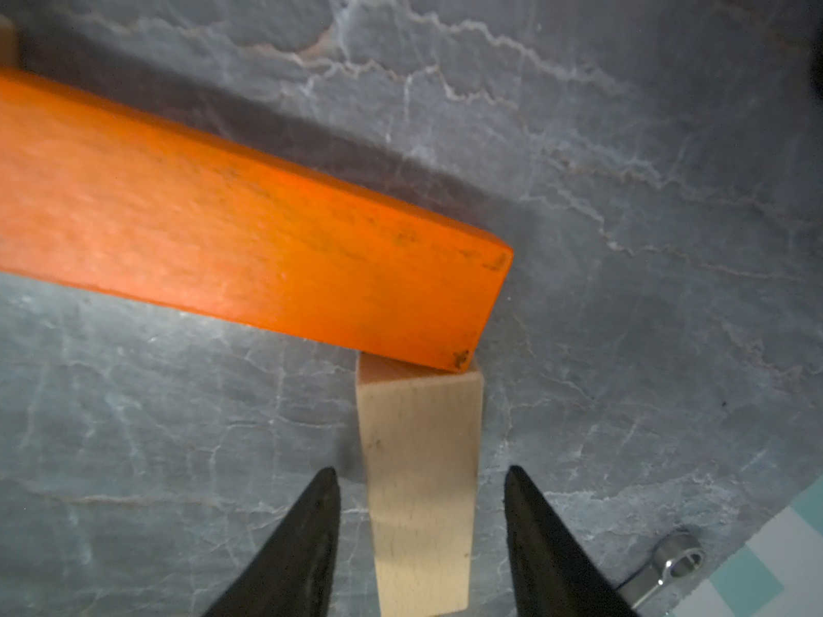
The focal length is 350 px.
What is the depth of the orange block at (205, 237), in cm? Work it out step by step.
Physical size ~ 3.0 cm
Opposite edges: (188, 310), (229, 142)
Size in pixels = sqrt((229 - 188)**2 + (310 - 142)**2) = 173 px
Distance = focal length * physical size / size in pixels = 350 * 3.0 / 173 = 6.1 cm
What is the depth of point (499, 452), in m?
0.111
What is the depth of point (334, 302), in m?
0.069
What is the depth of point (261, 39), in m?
0.062
